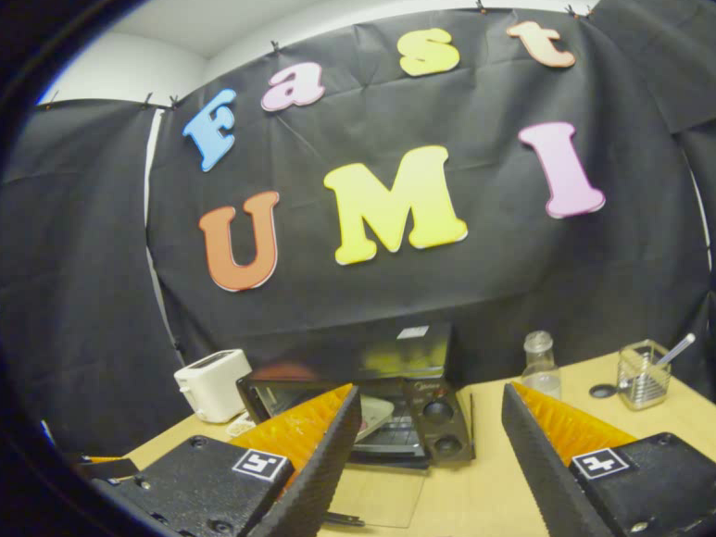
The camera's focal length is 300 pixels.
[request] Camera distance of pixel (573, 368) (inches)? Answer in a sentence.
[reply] The depth of pixel (573, 368) is 19.7 in.
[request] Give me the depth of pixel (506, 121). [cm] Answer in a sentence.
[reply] In this image, the depth of pixel (506, 121) is roughly 64.6 cm.
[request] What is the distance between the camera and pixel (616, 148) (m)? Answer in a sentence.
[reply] The distance from the camera to pixel (616, 148) is 0.531 m.
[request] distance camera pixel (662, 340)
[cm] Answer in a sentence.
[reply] Measured from the camera, pixel (662, 340) is 49.5 cm away.
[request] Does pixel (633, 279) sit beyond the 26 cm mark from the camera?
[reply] yes
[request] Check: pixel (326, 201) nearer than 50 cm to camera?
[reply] no
